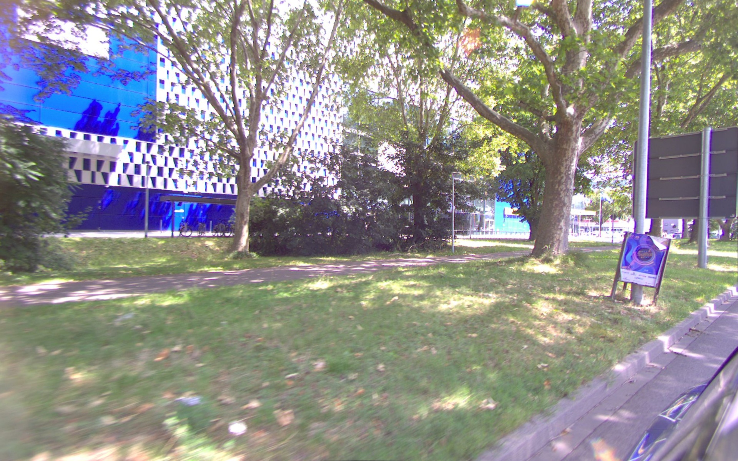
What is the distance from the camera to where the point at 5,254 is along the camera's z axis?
12247 millimetres

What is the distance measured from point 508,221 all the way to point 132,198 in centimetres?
5047

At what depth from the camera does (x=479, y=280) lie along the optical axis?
8.25m

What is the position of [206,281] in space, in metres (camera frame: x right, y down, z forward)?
(-4.17, 1.43, 10.13)

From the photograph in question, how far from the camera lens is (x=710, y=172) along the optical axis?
1397cm

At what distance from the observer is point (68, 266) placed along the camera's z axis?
15.2 metres

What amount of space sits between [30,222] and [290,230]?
10950mm

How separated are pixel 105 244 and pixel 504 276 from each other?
19270 mm

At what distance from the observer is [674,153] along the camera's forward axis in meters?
15.0

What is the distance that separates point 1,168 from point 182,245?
984 cm

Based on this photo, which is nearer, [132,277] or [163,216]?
[132,277]

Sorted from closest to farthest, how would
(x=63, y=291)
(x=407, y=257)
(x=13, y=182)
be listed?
1. (x=63, y=291)
2. (x=13, y=182)
3. (x=407, y=257)

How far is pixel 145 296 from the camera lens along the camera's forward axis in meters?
7.36

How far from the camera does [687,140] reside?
1475 centimetres

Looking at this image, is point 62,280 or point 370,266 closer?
point 62,280

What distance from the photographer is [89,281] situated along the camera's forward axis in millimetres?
10310

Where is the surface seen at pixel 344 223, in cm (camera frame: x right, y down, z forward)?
(-103, -11, 2037)

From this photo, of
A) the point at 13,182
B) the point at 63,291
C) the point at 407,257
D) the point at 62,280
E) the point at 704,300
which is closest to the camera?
the point at 704,300

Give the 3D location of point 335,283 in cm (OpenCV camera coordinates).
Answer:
(-61, 117, 808)

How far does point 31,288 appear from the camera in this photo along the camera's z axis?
907 centimetres

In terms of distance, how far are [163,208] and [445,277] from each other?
2519cm

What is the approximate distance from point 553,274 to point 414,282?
3614 millimetres

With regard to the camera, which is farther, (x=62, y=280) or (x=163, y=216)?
(x=163, y=216)
